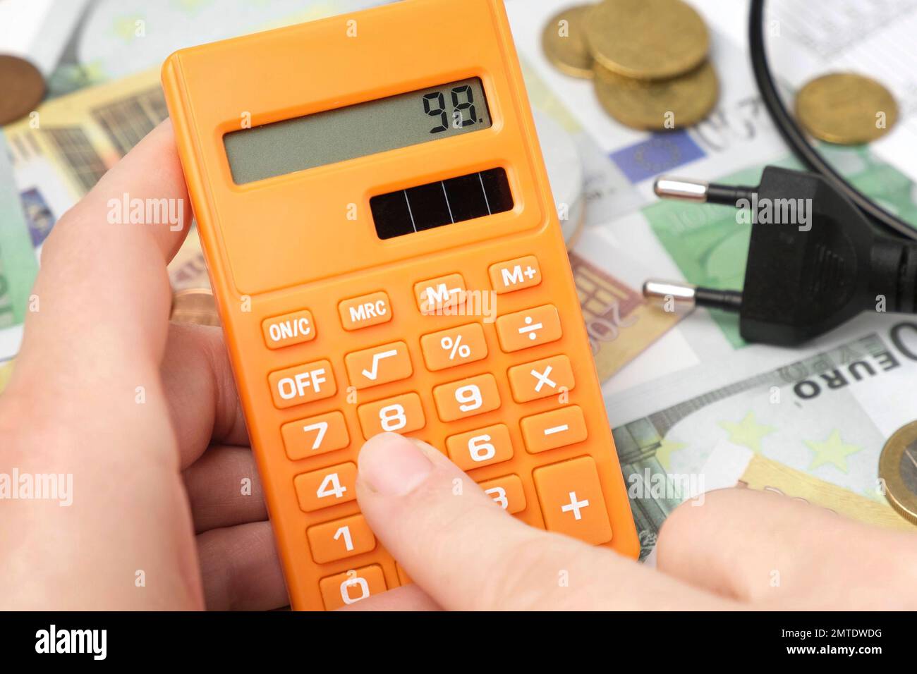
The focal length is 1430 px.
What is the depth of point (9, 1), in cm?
31.1
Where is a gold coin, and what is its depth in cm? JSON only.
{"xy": [659, 98], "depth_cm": 29.2}
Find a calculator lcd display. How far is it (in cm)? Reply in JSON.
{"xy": [357, 130], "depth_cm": 22.5}
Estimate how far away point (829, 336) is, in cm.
26.1
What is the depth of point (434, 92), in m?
0.23
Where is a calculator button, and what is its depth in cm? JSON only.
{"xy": [573, 500], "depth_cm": 21.8}
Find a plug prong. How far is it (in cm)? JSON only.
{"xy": [702, 191], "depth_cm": 25.7}
